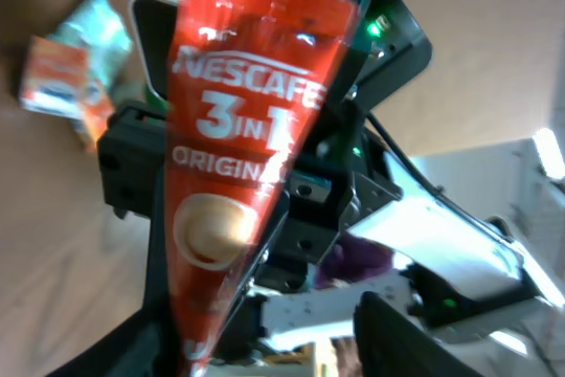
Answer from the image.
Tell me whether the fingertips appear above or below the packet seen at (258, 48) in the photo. below
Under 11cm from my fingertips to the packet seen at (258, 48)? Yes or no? yes
